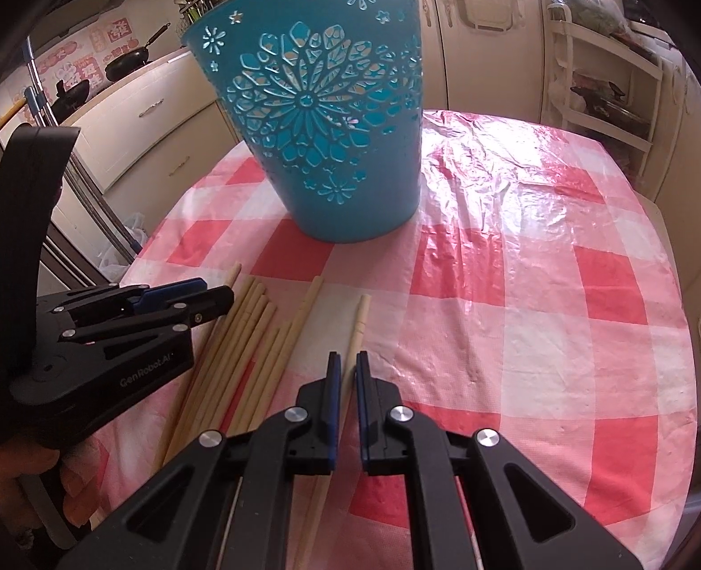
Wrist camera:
depth of point column 143, row 274
Answer in centimetres.

It's about 22.5 cm away.

Depth of point column 308, row 112 from the viewer (centimetres)?

Close to 10.8 cm.

Is point column 336, row 508 set back farther from the camera than point column 260, row 270?

nope

Distance, point column 336, row 508 to point column 207, row 363 (centimetres)?

Straight line: 11.2 cm.

